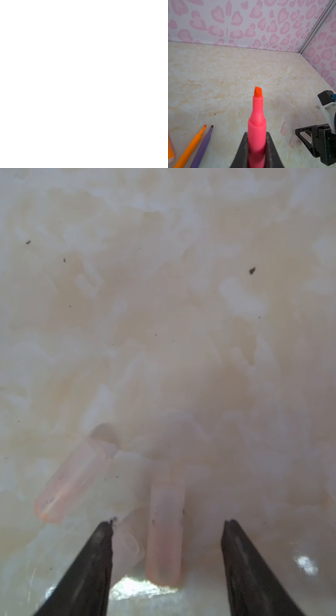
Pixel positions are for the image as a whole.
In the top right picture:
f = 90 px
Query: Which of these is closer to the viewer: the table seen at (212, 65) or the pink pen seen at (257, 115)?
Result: pink pen
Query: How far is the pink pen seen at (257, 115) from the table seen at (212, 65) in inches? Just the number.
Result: 15.3
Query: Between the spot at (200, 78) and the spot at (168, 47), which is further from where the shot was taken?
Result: spot at (168, 47)
